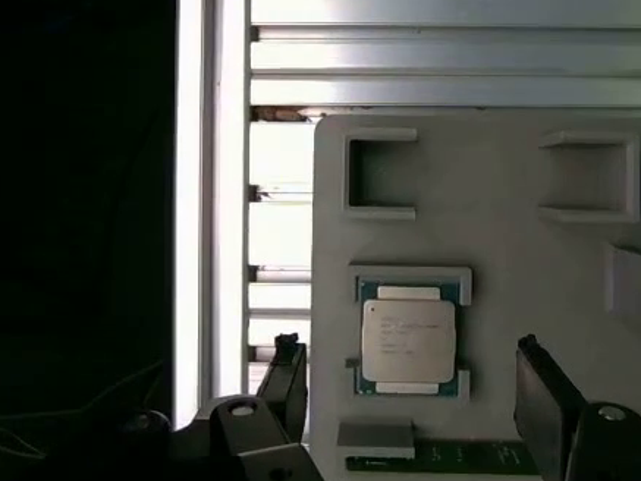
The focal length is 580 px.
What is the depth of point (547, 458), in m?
0.12
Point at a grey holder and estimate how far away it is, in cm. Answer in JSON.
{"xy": [594, 188], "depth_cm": 27.7}
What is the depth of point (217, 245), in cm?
29.0
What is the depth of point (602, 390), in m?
0.28
